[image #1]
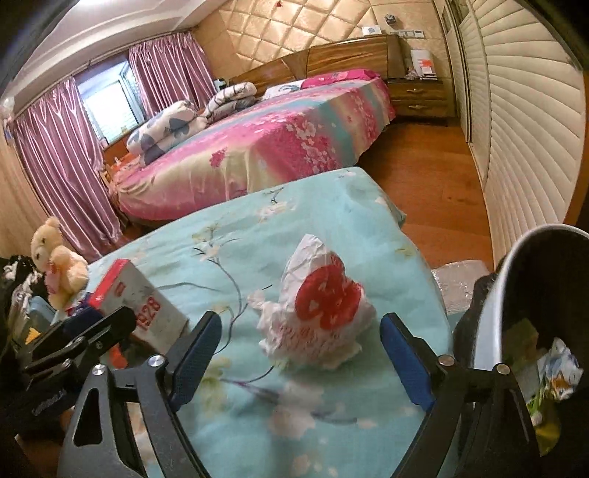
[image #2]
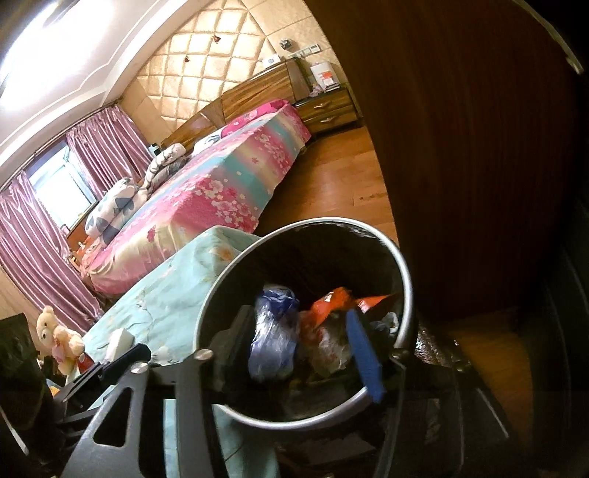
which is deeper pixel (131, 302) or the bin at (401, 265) Pixel (131, 302)
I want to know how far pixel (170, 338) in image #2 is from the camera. About 0.252 metres
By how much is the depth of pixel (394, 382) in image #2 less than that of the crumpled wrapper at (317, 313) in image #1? 0.032 metres
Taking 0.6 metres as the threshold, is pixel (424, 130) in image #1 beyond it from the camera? Yes
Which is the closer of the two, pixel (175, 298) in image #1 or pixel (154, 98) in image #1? Pixel (175, 298) in image #1
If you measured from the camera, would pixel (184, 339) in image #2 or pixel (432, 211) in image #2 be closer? Pixel (184, 339) in image #2
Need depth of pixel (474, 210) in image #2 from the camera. About 0.256 metres
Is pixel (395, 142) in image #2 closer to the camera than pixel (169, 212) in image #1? Yes
